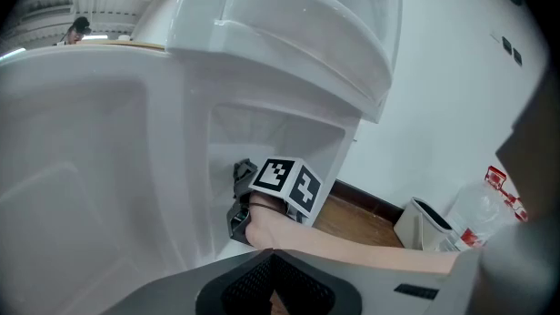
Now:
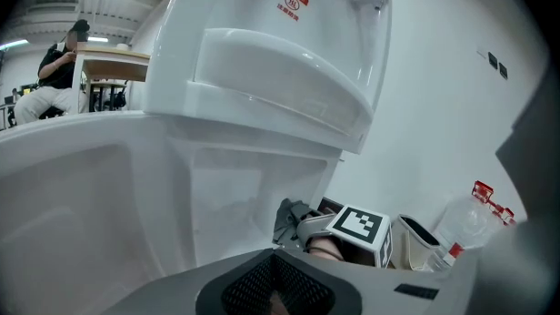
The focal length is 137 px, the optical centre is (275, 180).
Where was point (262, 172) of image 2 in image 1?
[275, 147]
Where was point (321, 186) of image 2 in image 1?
[337, 161]
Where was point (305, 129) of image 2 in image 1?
[330, 83]
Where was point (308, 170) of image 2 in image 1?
[325, 142]
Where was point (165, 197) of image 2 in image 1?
[180, 151]
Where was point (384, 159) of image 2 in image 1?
[398, 140]
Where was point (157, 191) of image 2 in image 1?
[172, 143]
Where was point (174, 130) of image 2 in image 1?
[193, 77]
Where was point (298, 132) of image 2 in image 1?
[323, 84]
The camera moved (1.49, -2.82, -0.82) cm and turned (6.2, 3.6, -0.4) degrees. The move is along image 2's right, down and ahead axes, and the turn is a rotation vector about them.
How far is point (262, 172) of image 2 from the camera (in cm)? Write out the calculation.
Same point in image 1: (275, 147)
Lens distortion: small
With the camera's turn undone = (275, 147) rotated by (-6.2, -3.6, 0.4) degrees = (267, 162)
Parallax in y = 162 - 172 = -10 px
Pixels from centre = 162 - 180 = -18 px
Depth = (focal length * move down - pixels from centre * move ahead) / parallax = (137 * (-2.82) - (-18) * (-0.82)) / (-10) = (-386.34 - 14.76) / (-10) = -401.1 / (-10) = 40.1 cm
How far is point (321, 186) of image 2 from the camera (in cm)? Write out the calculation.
Same point in image 1: (337, 161)
Lens distortion: small
With the camera's turn undone = (337, 161) rotated by (-6.2, -3.6, 0.4) degrees = (326, 177)
Parallax in y = 177 - 186 = -9 px, too small to triangulate
Depth by eye ≈ 28.4 cm
